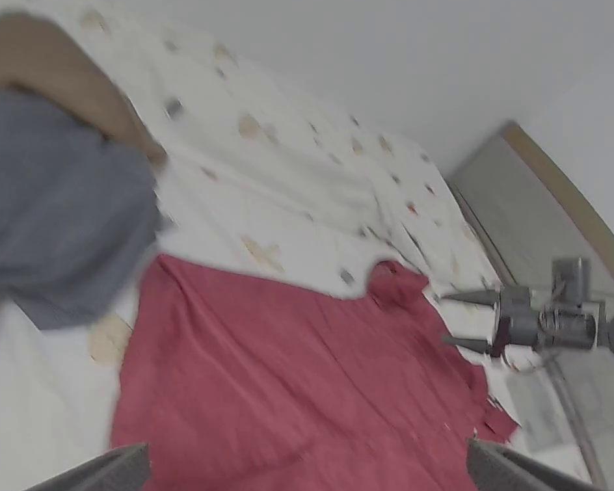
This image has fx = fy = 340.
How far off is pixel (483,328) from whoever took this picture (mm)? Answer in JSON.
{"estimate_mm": 803}
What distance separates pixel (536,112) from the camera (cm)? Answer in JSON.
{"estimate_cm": 129.1}
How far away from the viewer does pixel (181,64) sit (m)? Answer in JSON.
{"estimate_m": 0.634}
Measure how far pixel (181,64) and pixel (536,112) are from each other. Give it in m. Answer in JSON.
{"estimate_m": 1.445}
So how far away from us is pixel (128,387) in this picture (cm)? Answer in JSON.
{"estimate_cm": 27.4}
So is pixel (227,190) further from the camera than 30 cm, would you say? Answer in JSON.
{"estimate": true}
